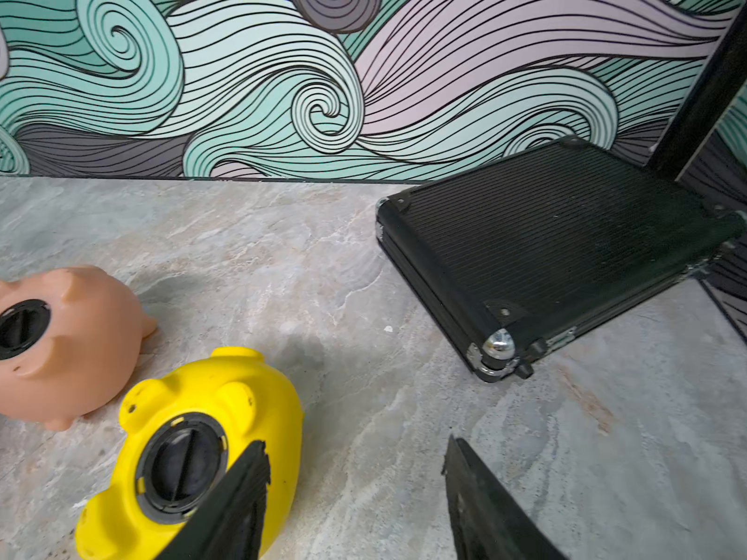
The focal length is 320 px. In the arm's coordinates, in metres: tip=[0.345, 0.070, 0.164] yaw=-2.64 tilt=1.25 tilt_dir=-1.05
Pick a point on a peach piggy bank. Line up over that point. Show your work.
Peach piggy bank: pixel (47, 358)
Spot straight below the gripper: (360, 543)
Error right in the image: about -0.203 m
Error up in the image: about 0.076 m
Image right, in the arm's axes = (cos(yaw), sin(yaw)) = (cos(-2.64), sin(-2.64)) = (-0.877, -0.481)
Image up, in the arm's axes = (-sin(yaw), cos(yaw)) = (0.481, -0.877)
Move = error right * image right + error up * image up = -0.203 * (-0.877, -0.481) + 0.076 * (0.481, -0.877) = (0.215, 0.031) m
Target = tip + move = (0.345, 0.070) + (0.215, 0.031) = (0.560, 0.101) m
Distance to move = sqrt(0.215^2 + 0.031^2) = 0.217 m
Lined up to begin with (within 0.02 m)? 0.217 >= 0.02, so no
